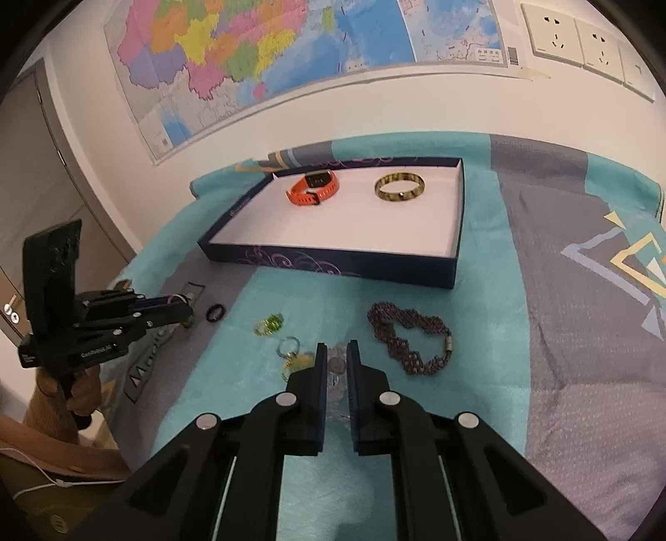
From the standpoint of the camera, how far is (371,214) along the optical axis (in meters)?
0.27

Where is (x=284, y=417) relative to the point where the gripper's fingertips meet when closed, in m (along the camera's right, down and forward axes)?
(-0.017, 0.005, -0.057)

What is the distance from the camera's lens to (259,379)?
0.569 feet

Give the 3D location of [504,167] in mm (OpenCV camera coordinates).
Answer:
(250, -178, 284)

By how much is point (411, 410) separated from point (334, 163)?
343 mm

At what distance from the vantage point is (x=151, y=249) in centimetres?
43.9

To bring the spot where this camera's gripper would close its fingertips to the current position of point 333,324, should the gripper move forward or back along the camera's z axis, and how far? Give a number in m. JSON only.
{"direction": "forward", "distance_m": 0.060}

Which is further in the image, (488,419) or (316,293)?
(316,293)

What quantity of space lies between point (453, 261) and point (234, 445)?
0.522ft

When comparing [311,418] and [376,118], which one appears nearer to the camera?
[311,418]

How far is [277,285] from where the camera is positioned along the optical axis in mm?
237

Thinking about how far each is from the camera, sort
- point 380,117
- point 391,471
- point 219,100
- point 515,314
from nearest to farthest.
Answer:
point 391,471, point 515,314, point 380,117, point 219,100

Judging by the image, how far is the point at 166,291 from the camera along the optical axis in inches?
11.75

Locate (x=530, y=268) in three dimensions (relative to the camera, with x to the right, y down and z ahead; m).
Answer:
(0.161, -0.016, 0.163)

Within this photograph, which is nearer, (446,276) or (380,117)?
(446,276)

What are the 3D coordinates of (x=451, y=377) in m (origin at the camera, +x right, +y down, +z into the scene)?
(0.070, 0.054, 0.135)

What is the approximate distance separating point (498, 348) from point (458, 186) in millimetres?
210

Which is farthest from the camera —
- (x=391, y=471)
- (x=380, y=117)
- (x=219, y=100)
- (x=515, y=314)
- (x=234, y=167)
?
(x=234, y=167)

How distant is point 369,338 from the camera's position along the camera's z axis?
0.17 m

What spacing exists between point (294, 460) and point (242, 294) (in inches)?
6.61

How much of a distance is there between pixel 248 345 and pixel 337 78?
0.40 m

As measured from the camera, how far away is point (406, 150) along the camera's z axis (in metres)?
0.34

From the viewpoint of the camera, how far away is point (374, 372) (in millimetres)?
96

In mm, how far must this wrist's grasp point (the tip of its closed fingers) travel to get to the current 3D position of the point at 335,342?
49

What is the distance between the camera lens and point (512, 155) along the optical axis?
26.5cm

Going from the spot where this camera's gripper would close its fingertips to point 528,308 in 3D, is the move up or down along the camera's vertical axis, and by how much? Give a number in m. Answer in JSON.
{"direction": "up", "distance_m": 0.021}

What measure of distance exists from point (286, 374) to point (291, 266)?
109 millimetres
